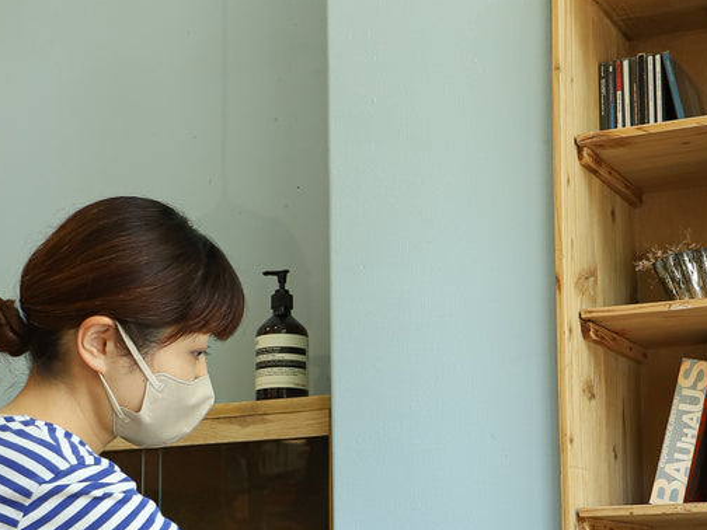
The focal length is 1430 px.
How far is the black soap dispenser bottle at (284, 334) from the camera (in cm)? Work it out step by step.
Endpoints: (279, 270), (282, 398)
Physical span ≈ 22.4 cm
Span in the image = √((282 - 279)² + (398 - 270)²) = 128 px
Distance = focal length × physical span / span in the image = 1430 × 22.4 / 128 = 250.2 cm
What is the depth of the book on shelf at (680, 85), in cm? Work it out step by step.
Endpoints: (669, 52), (681, 118)
Physical span ≈ 9.9 cm
Span in the image = √((681 - 669)² + (118 - 52)²) = 67 px
Distance = focal length × physical span / span in the image = 1430 × 9.9 / 67 = 211.3 cm
